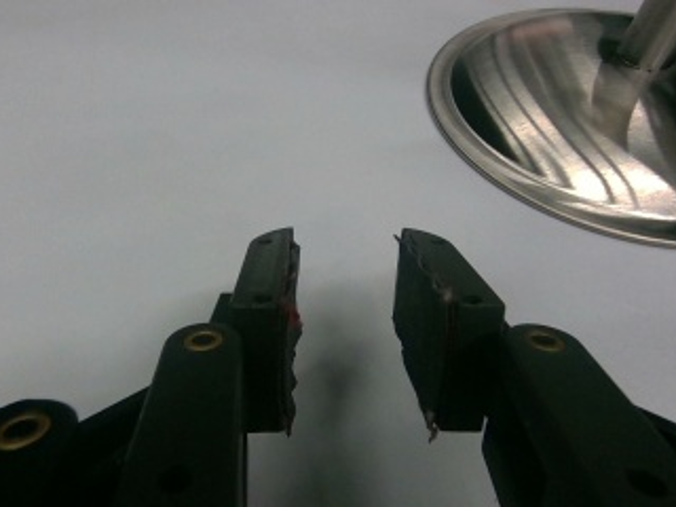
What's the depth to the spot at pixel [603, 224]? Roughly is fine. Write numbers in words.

fifteen centimetres

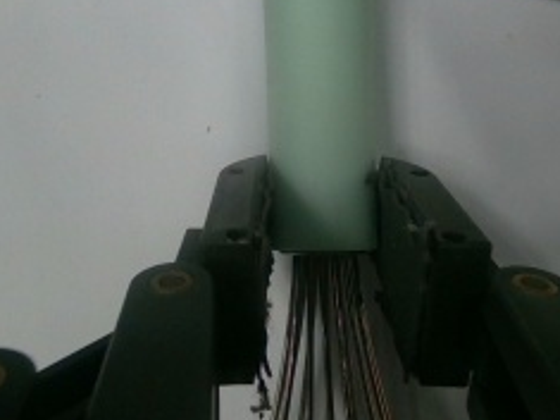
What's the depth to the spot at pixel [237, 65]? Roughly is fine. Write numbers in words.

thirteen centimetres

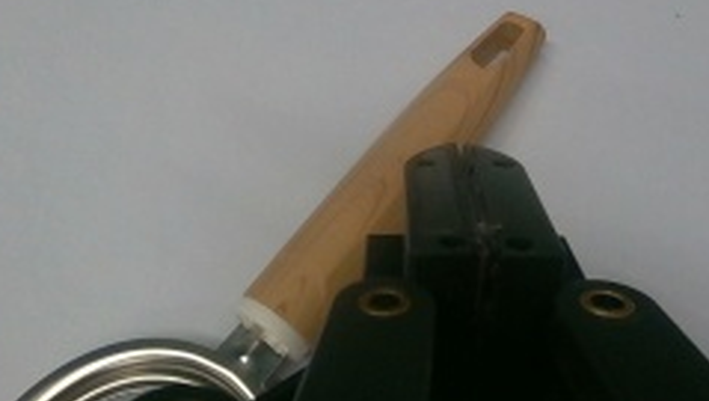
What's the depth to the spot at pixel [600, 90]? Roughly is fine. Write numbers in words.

nineteen centimetres

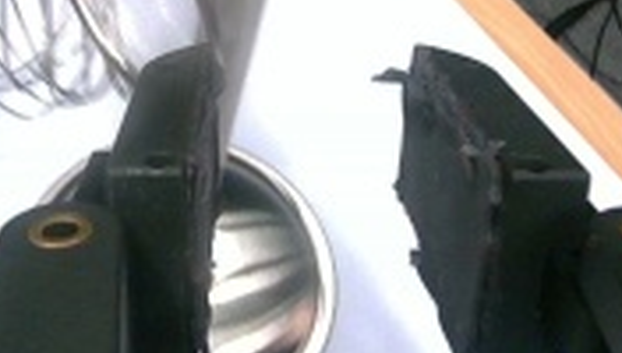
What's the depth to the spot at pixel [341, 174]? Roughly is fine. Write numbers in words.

forty-one centimetres

